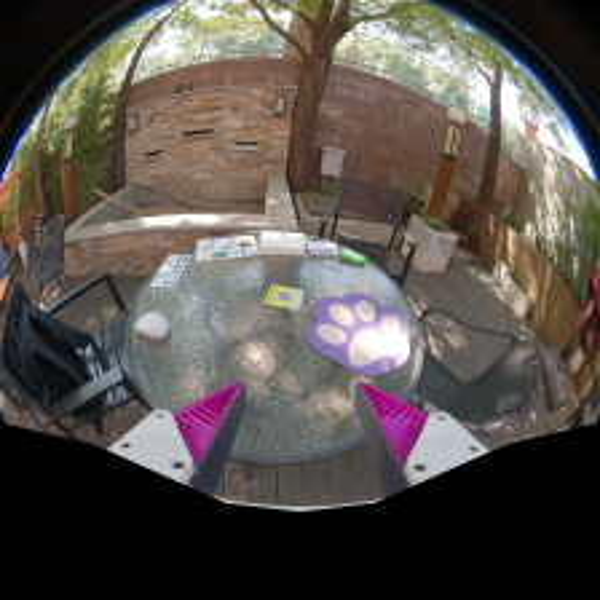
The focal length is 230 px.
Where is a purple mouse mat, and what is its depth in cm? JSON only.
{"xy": [360, 330], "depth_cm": 54.8}
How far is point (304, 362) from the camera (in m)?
0.464
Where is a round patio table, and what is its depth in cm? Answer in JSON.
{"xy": [255, 362], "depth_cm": 44.9}
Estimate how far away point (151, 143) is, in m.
2.298
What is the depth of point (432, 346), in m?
1.531
